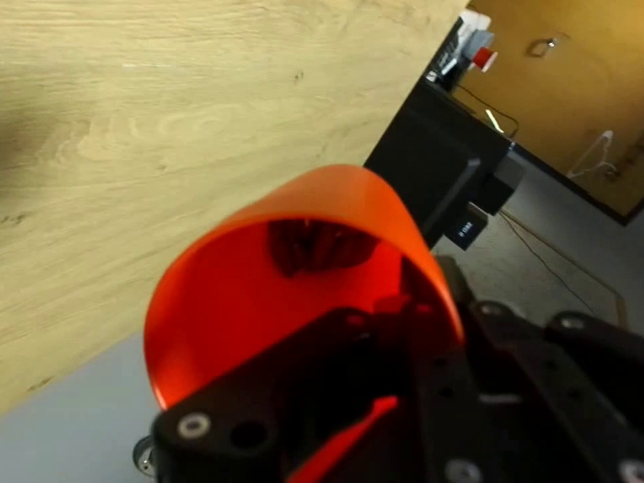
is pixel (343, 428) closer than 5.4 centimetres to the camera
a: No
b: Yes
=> a
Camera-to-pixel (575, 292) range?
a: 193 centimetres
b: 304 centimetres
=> a
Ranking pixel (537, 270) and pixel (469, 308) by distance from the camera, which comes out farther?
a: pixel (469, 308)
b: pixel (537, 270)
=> b
